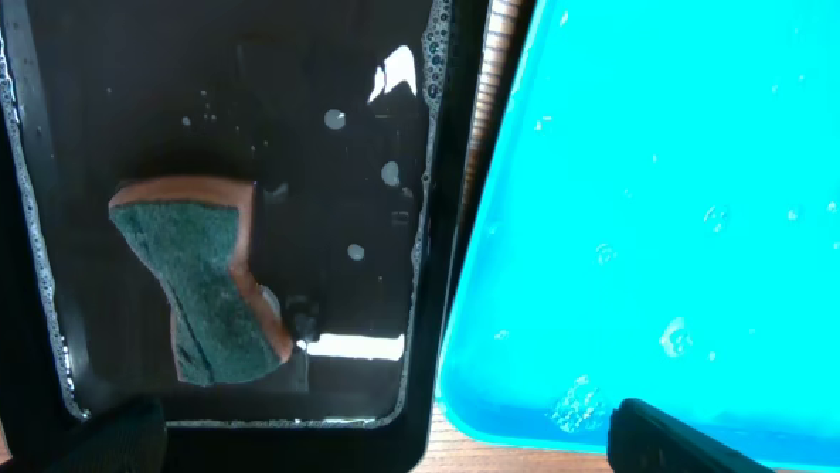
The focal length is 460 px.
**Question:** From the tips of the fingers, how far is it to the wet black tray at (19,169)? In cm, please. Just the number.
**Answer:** 19.3

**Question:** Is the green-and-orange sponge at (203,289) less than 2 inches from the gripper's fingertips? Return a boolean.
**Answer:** false

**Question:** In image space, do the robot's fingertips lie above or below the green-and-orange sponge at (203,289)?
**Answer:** below

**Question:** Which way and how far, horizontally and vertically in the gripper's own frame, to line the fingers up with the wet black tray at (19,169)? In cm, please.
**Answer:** left: 15.4, up: 2.1

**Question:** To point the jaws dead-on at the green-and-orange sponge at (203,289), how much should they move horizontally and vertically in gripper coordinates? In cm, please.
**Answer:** left: 8.0, down: 2.8

